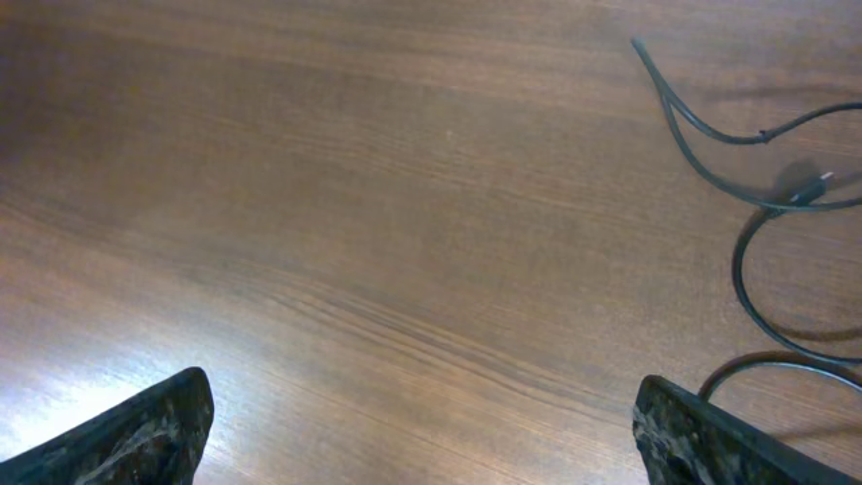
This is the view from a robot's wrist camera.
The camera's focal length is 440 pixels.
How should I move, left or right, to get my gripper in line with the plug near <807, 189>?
Right
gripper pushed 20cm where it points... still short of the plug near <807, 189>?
Yep
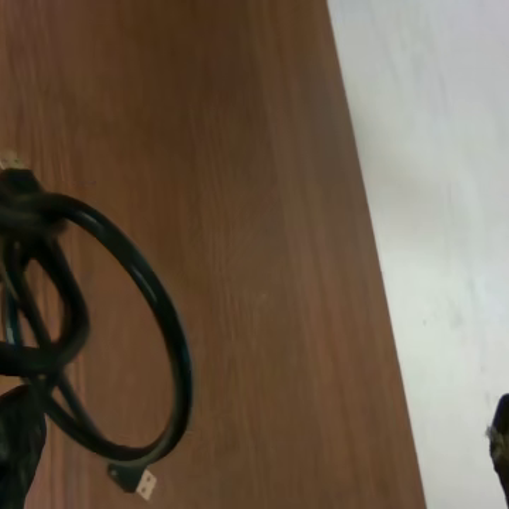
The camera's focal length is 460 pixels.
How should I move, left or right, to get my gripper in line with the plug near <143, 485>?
Left
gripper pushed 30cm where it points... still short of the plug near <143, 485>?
Nope
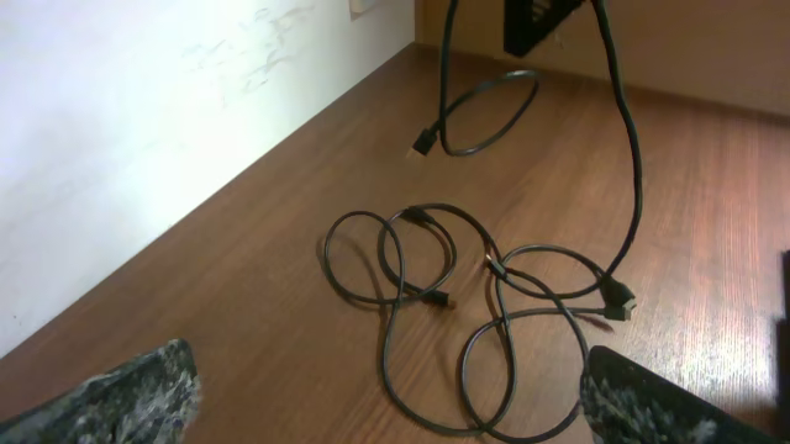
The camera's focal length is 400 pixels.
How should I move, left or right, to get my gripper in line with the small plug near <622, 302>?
Right
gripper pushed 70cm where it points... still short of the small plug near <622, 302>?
Nope
